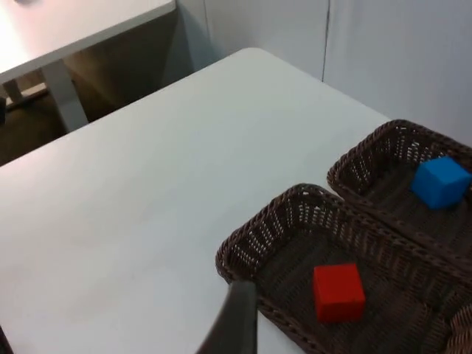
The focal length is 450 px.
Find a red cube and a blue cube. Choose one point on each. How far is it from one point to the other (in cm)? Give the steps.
Red cube: at (338, 293), depth ≈ 51.2 cm
Blue cube: at (442, 182), depth ≈ 60.7 cm
Difference in the image plane ≈ 20.4 cm
Depth difference = 60.7 − 51.2 = 9.5 cm
Total distance = √(difference in the image plane² + depth difference²) = √(20.4² + 9.5²) = 22.5 cm
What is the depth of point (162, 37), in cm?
141.4
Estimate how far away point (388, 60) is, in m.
0.751
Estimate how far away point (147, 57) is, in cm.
158.6
